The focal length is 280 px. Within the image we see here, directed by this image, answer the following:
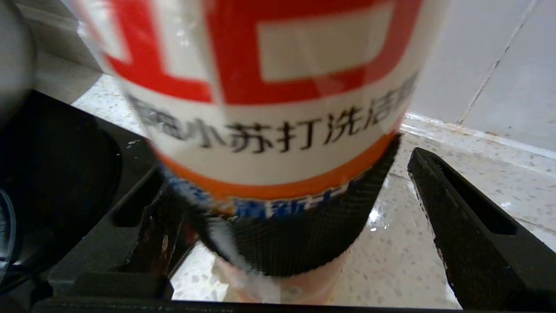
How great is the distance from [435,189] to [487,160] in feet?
0.43

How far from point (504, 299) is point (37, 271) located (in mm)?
221

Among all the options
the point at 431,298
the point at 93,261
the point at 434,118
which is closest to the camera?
the point at 93,261

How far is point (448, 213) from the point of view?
90 mm

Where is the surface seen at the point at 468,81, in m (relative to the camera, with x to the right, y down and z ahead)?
(0.123, -0.051, 0.182)

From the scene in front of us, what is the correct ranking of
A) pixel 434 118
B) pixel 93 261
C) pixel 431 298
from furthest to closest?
pixel 434 118
pixel 431 298
pixel 93 261

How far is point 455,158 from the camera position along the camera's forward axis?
0.20 metres

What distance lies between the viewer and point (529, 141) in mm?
182

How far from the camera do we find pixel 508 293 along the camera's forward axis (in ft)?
0.22

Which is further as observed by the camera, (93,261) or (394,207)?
(394,207)

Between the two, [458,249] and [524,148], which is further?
[524,148]

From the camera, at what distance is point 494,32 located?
159mm

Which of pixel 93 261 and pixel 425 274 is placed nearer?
pixel 93 261

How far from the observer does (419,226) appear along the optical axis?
0.17 meters

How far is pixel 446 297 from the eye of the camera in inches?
5.71

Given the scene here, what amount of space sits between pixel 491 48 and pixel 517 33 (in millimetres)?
13

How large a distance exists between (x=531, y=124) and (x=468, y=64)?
5.5 centimetres

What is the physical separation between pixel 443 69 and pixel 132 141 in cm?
23.3

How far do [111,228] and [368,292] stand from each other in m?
0.13

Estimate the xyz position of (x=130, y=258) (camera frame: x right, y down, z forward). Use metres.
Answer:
(-0.037, 0.025, 0.070)

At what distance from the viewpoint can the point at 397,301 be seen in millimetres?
146

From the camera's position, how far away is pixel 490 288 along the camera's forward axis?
0.236 feet

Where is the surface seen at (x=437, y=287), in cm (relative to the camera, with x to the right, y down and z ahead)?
(8.4, 6.8, 14.8)
